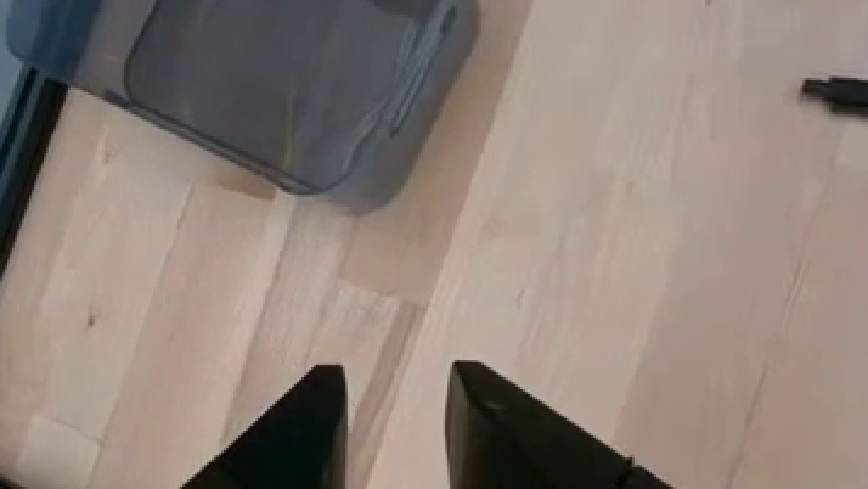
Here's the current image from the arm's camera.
Q1. How big is the sideways gap from the hand to the grey bin at [249, 1], and which way? (Unit: millimeters)
A1. Close to 50 mm to the left.

Q2. wrist cam: the grey bin at [249, 1] above or below the jaws' center line, how far
(Unit: millimeters)
A2. Looks like 46 mm up.

Q3. whats the distance to the black pen at [854, 98] from the gripper fingers
(Unit: millimeters)
A3. I estimate 299 mm.

Q4. How far away from the viewer does the grey bin at [249, 1] sit? (Unit: millimeters)
A4. 416 mm from the camera.

